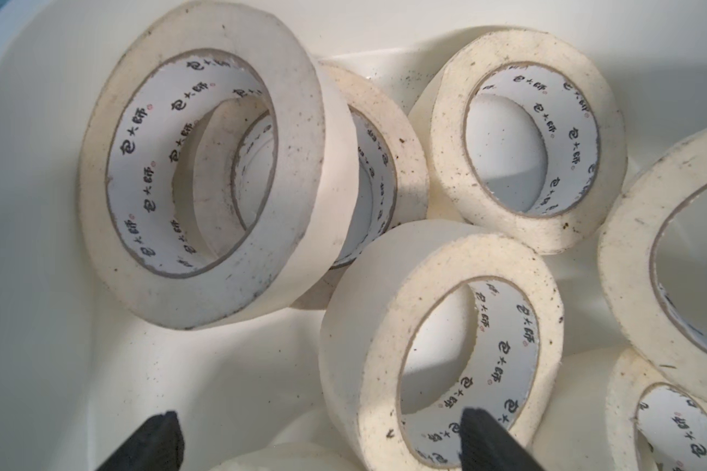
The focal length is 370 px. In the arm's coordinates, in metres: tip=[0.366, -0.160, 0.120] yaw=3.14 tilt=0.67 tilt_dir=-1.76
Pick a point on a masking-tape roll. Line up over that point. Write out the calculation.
Masking-tape roll: pixel (217, 52)
Going straight down, the gripper lands at: (295, 334)
Error right in the image ~ -0.035 m
Error up in the image ~ 0.105 m
Image right, in the arm's axes = (cos(yaw), sin(yaw)) = (cos(3.14), sin(3.14)) = (-1.000, 0.002)
Image up, in the arm's axes = (-sin(yaw), cos(yaw)) = (-0.002, -1.000)
Move = error right * image right + error up * image up = -0.035 * (-1.000, 0.002) + 0.105 * (-0.002, -1.000) = (0.035, -0.105) m
New position = tip + move = (0.366, -0.160) + (0.035, -0.105) = (0.401, -0.265) m
Distance to move = sqrt(0.035**2 + (-0.105)**2) = 0.111 m
Lined up to begin with (within 0.02 m)? 0.111 >= 0.02, so no
